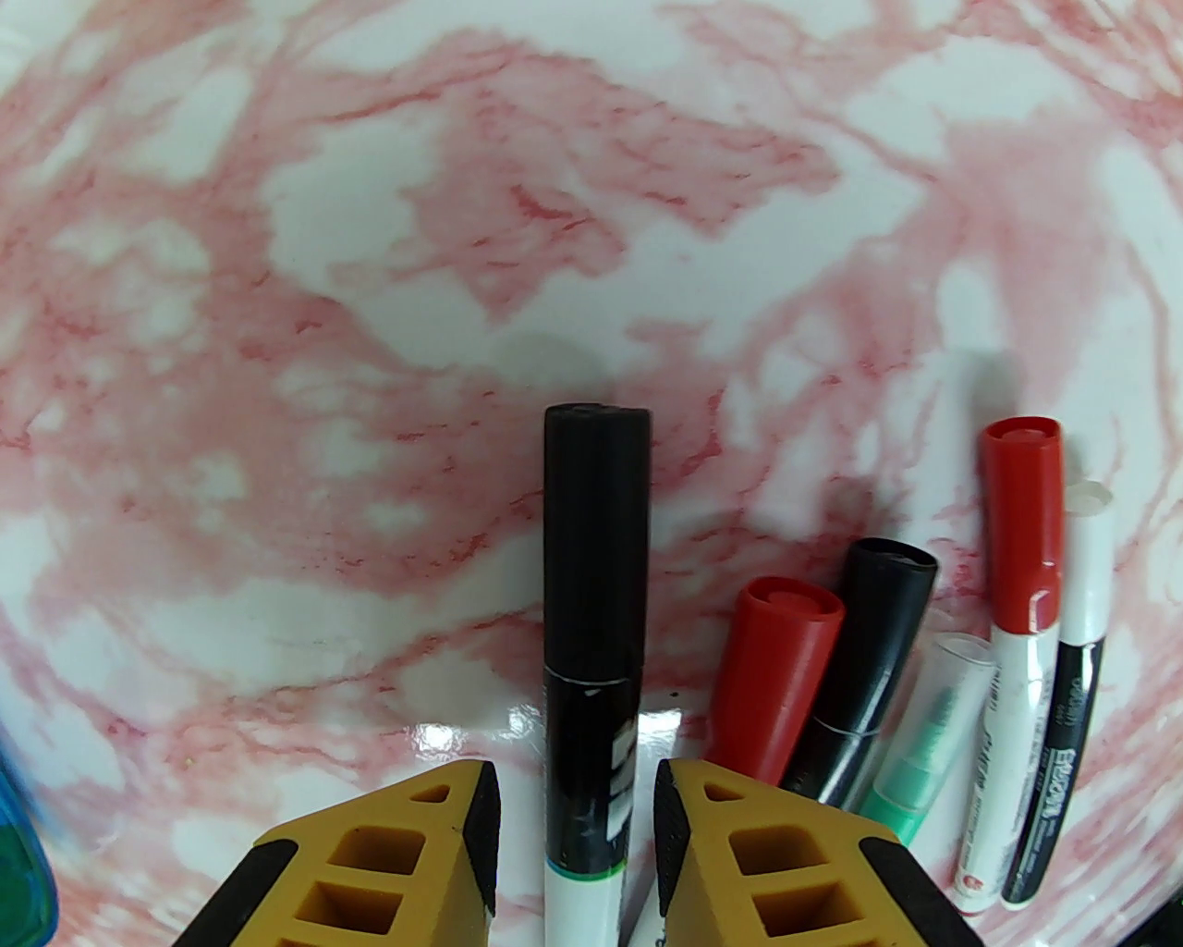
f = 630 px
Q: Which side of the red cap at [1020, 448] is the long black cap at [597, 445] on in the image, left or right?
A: left
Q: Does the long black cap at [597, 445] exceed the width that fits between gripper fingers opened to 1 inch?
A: No.
